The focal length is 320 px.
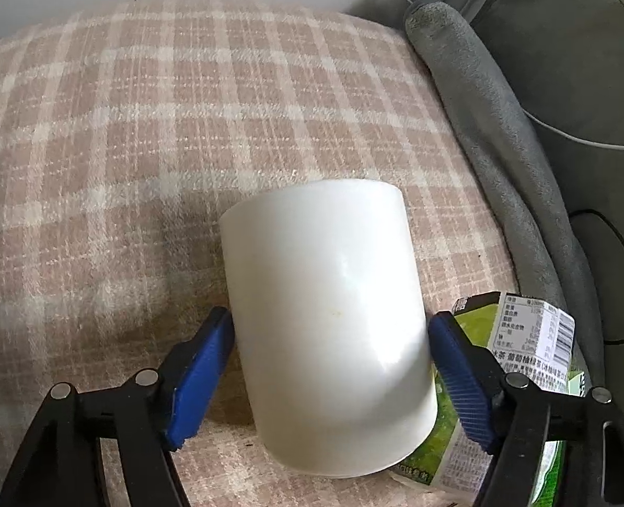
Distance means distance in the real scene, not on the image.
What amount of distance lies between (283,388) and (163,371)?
35mm

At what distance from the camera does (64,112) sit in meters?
0.128

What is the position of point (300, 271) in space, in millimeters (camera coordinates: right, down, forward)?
(-3, 5, 90)

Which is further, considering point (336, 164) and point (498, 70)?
point (498, 70)

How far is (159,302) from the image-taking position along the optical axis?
130 millimetres

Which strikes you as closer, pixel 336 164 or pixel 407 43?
pixel 336 164

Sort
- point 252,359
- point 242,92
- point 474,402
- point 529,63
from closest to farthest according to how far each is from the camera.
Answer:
point 474,402 < point 252,359 < point 242,92 < point 529,63

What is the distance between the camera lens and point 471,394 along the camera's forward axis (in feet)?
0.245

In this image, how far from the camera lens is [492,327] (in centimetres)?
12.6

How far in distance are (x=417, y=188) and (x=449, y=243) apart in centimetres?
4.2

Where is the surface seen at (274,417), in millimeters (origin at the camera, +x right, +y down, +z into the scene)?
(-12, 53, 94)

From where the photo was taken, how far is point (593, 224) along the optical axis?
0.183 meters

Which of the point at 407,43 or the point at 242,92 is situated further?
the point at 407,43

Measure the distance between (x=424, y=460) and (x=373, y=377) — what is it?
0.057 meters

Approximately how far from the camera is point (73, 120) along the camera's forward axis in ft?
0.424

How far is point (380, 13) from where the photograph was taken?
11.35 inches

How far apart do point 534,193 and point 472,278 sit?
0.085 meters

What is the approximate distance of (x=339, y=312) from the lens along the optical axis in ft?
0.288

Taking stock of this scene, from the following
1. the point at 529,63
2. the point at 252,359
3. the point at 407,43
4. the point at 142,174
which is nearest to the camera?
the point at 252,359

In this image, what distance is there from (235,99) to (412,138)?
0.126 m

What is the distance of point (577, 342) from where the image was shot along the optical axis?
18.0 centimetres

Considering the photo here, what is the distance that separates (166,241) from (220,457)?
0.338 feet

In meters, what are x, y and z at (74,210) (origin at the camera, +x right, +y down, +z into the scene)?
(-0.114, -0.018, 0.122)
